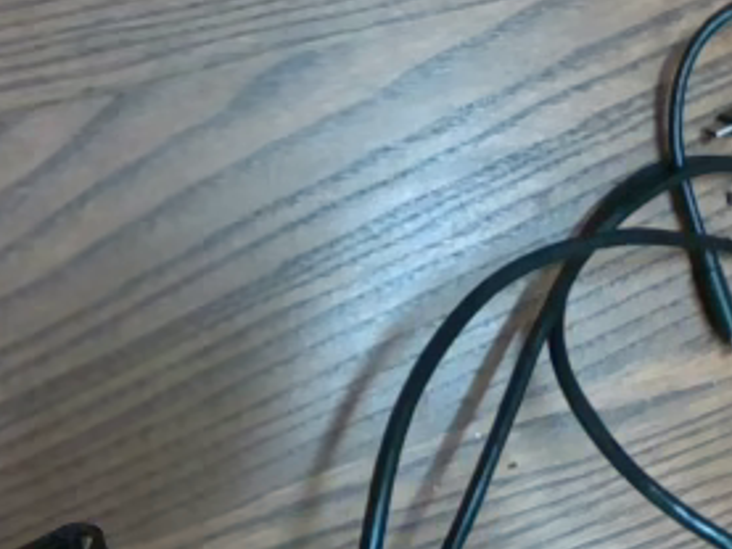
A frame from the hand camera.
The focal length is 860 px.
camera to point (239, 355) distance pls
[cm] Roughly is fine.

25 centimetres

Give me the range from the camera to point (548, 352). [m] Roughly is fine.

0.26 metres

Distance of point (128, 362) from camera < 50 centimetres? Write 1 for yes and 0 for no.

1

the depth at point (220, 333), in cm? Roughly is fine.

25 centimetres

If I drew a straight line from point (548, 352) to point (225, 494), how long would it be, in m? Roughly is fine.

0.10 metres

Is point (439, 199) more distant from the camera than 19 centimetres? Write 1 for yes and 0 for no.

1

